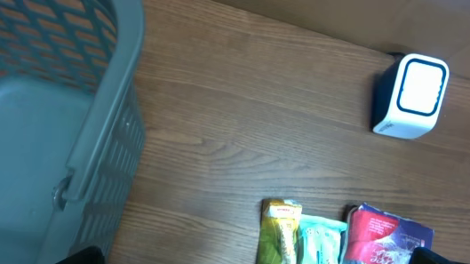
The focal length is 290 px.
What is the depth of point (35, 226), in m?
0.40
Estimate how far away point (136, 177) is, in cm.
44.7
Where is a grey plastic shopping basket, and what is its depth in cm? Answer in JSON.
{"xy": [56, 125], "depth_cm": 42.5}
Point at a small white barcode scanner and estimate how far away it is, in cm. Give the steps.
Pixel: (413, 83)
Opposite edges: (399, 136), (419, 55)
Span in pixels = √((419 − 399)² + (136 − 55)²) = 83 px
Physical span ≈ 13.6 cm
Depth = focal length × physical span ÷ span in pixels = 290 × 13.6 ÷ 83 = 47.5 cm
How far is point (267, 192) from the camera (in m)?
0.47
